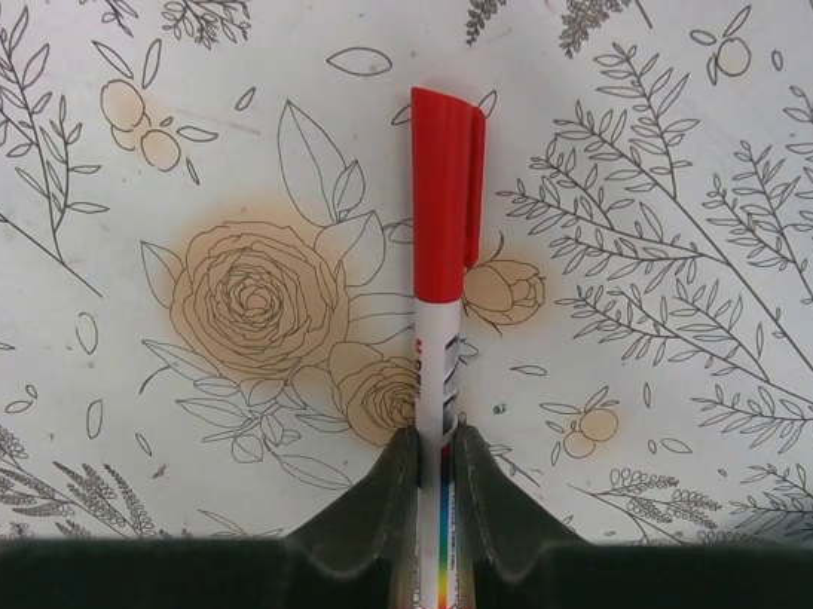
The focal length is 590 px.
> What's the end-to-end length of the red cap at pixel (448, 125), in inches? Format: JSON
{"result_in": 1.6}
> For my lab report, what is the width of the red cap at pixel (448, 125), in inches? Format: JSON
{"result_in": 0.6}
